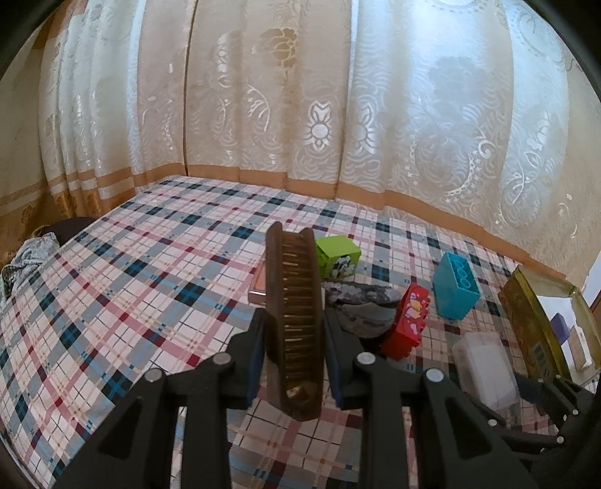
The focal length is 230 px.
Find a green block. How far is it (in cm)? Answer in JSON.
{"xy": [339, 255], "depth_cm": 20.6}
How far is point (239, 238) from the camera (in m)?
0.263
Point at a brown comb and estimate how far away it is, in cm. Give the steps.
Location: (293, 301)
Edge pixels: (266, 321), (322, 320)
Apparent span = sqrt((322 - 266)^2 + (321 - 320)^2) = 56 px
Real span ≈ 2.6 cm
Depth = focal length * real span / apparent span = 230 * 2.6 / 56 = 10.7 cm
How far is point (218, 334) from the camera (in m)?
0.163
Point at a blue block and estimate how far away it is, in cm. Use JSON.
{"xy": [455, 287], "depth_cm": 17.1}
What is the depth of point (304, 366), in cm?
9.8
